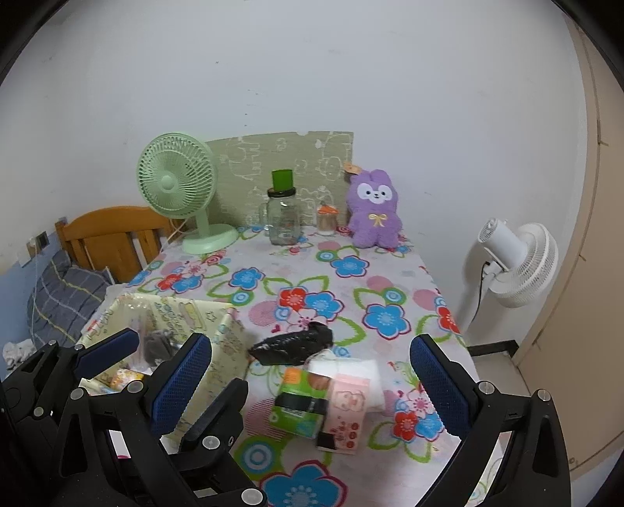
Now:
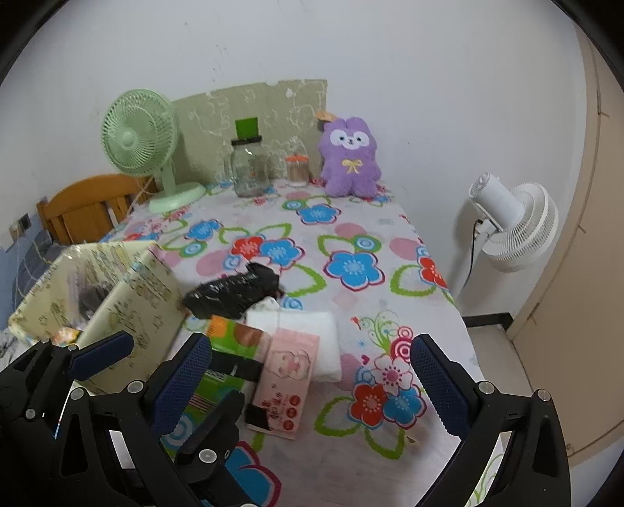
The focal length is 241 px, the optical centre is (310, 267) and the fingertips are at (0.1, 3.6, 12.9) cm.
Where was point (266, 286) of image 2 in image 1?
[324, 341]
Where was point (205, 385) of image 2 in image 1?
[285, 420]
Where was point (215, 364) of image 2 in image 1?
[293, 403]
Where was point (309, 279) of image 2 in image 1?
[351, 330]
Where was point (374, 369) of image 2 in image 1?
[407, 400]
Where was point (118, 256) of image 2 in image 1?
[187, 311]
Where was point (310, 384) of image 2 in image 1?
[365, 414]
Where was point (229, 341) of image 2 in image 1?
[304, 386]
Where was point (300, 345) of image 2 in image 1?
[356, 386]
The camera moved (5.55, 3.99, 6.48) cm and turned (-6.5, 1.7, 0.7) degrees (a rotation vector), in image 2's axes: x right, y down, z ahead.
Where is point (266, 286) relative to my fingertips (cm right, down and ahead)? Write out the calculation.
Same point in image 1: (324, 341)
Lens distortion: small
Corrected for the turn = (324, 341) rotated by (6.5, -1.7, -0.7) degrees = (317, 312)
Parallax in x = 317 - 266 = 51 px
Pixels from centre = 317 - 310 = 7 px
Depth = (focal length * move right - pixels from centre * move ahead) / parallax = (241 * 5.55 - 7 * 6.48) / 51 = (1337.55 - 45.36) / 51 = 1292.19 / 51 = 25.3 cm
Right of the camera = (x - centre x) * depth / focal length = (266 - 310) * 25.3 / 241 = -4.6 cm
Down from the camera = (y - centre y) * depth / focal length = (286 - 267) * 25.3 / 241 = 2.0 cm
From the fingertips = (right, down, depth) - fingertips = (-4.6, 2.0, 25.3) - (0.1, 3.6, 12.9) = (-4.7, -1.6, 12.4) cm
Between the fingers? no
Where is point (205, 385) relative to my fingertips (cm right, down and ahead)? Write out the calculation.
Same point in image 1: (285, 420)
Lens distortion: too large to triangulate
Depth: about 16.5 cm
Right of the camera: about -8.5 cm
Down from the camera: about 9.6 cm
From the fingertips = (right, down, depth) - fingertips = (-8.5, 9.6, 16.5) - (0.1, 3.6, 12.9) = (-8.6, 6.0, 3.6) cm
Between the fingers? no
